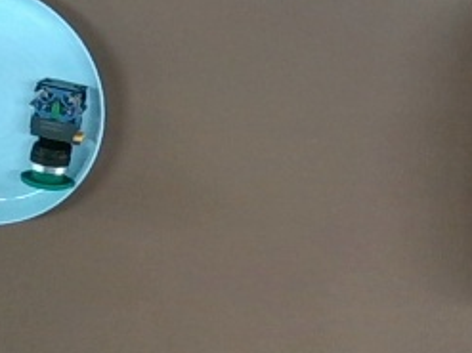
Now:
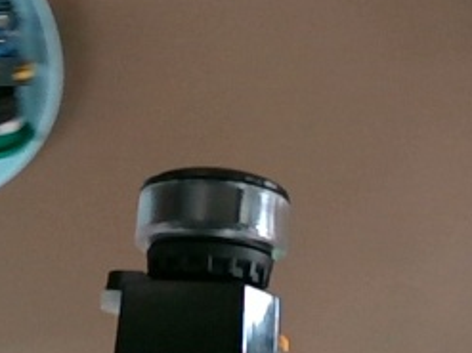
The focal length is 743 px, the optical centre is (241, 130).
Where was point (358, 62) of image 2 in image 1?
[299, 187]
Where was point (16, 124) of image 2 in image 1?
[65, 170]
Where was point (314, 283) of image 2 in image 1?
out of view
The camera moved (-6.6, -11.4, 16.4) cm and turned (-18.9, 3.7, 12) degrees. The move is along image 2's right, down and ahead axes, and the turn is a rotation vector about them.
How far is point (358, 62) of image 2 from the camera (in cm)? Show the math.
In image 1: (299, 187)
Lens distortion: small
Corrected for the turn = (299, 187) rotated by (18.9, -3.7, -12) degrees = (236, -69)
Shift in y = -69 - 62 = -131 px
Pixels from centre = -69 - 130 = -199 px
Depth = (focal length * move down - pixels from centre * move ahead) / shift = (743 * (-11.4) - (-199) * 16.4) / (-131) = (-8470.2 - (-3263.6)) / (-131) = -5206.6 / (-131) = 39.7 cm
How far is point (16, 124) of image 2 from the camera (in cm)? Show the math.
In image 1: (65, 170)
Lens distortion: small
Corrected for the turn = (65, 170) rotated by (18.9, -3.7, -12) degrees = (-6, -37)
Shift in y = -37 - 124 = -161 px
Pixels from centre = -37 - 130 = -167 px
Depth = (focal length * move down - pixels from centre * move ahead) / shift = (743 * (-11.4) - (-167) * 16.4) / (-161) = (-8470.2 - (-2738.8)) / (-161) = -5731.4 / (-161) = 35.6 cm
